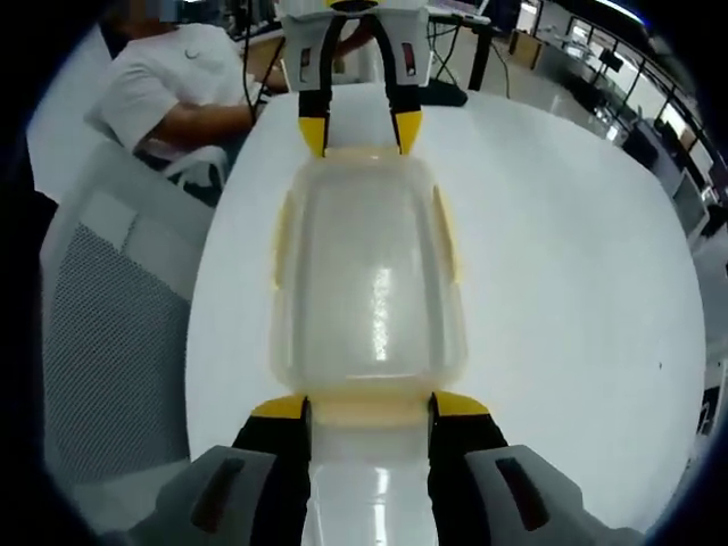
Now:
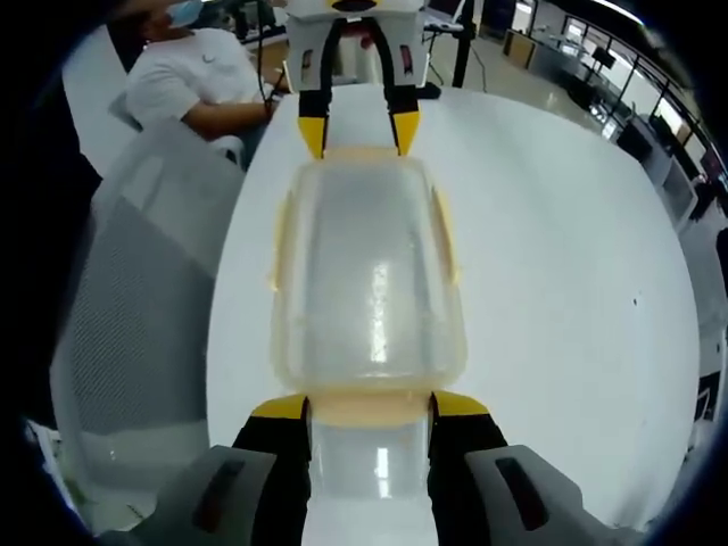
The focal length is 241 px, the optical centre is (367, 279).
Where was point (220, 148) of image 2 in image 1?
[197, 162]
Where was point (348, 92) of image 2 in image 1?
[349, 91]
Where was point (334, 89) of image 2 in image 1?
[335, 88]
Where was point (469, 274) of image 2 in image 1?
[506, 379]
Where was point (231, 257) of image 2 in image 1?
[198, 340]
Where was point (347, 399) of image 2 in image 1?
moved
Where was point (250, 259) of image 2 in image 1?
[221, 349]
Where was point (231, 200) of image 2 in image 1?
[195, 251]
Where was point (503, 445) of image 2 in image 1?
on the gripper
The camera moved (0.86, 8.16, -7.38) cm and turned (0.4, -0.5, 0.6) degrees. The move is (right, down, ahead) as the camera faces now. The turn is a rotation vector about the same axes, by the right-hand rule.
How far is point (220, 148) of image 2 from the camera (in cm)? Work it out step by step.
In image 1: (197, 162)
Lens distortion: too large to triangulate
Depth by eye ≈ 49.0 cm
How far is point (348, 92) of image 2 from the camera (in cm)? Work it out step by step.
In image 1: (349, 91)
Lens distortion: too large to triangulate
Depth by eye ≈ 36.8 cm
